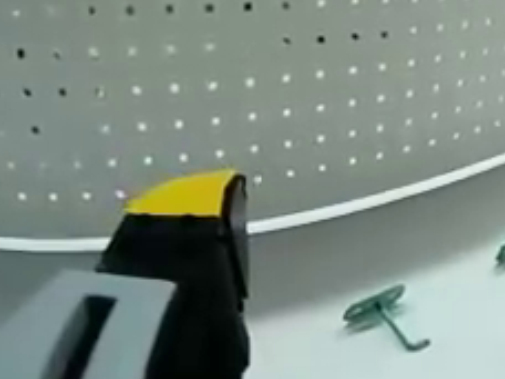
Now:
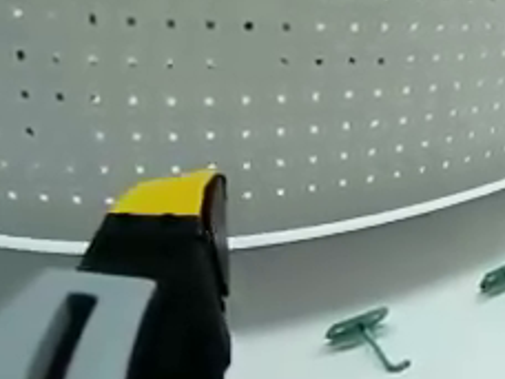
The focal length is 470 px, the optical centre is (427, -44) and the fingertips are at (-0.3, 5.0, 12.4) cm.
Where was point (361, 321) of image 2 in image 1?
[378, 300]
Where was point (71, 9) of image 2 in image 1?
[70, 3]
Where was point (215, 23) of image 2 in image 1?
[214, 5]
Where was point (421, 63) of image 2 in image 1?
[425, 34]
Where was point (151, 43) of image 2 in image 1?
[151, 30]
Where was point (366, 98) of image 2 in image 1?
[371, 73]
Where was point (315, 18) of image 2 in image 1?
out of view
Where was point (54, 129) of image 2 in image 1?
[59, 125]
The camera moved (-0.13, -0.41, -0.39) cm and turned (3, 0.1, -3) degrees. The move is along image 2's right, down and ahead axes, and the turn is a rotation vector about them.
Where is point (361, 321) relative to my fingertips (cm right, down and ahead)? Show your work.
Same point in image 1: (378, 300)
Lens distortion: too large to triangulate
Estimated depth ≈ 22.2 cm
Right of the camera ≈ -4.1 cm
Down from the camera ≈ 22.3 cm
From the fingertips = (right, down, depth) - fingertips = (-4.1, 22.3, 22.2) - (-0.3, 5.0, 12.4) = (-3.8, 17.3, 9.8) cm
Is that point where the fingertips would close? no
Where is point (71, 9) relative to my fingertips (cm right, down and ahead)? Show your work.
Same point in image 1: (70, 3)
Lens distortion: too large to triangulate
Estimated depth ≈ 21.9 cm
Right of the camera ≈ -21.1 cm
Down from the camera ≈ 3.2 cm
From the fingertips = (right, down, depth) - fingertips = (-21.1, 3.2, 21.9) - (-0.3, 5.0, 12.4) = (-20.8, -1.8, 9.5) cm
Is that point where the fingertips would close? no
